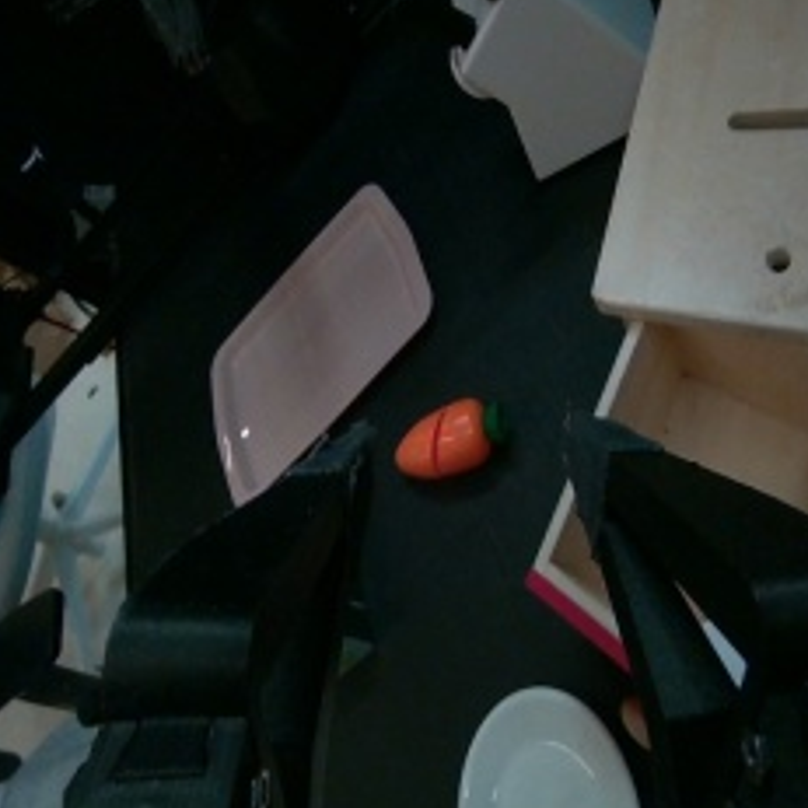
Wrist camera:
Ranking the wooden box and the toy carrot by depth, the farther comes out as the toy carrot.
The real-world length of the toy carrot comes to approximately 7.5cm.
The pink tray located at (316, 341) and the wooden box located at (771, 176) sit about 36.4cm from each other.
